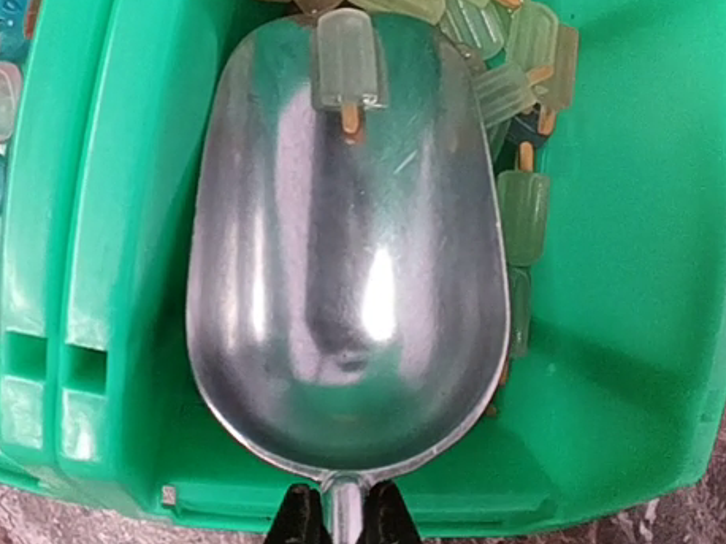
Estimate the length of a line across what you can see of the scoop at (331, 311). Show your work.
Actual span ≈ 6.2 cm
Edge pixels: (186, 316), (507, 306)
Span in the image = sqrt((507 - 186)^2 + (316 - 306)^2) = 321 px
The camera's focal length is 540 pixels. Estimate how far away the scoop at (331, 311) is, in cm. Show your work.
Distance from the camera = focal length * actual span / span in the image = 540 * 6.2 / 321 = 10.4 cm
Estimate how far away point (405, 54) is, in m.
0.13
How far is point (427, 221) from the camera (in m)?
0.11
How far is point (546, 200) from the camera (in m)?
0.15
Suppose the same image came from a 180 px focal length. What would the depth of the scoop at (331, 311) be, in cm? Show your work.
Distance from the camera = focal length * actual span / span in the image = 180 * 6.2 / 321 = 3.5 cm
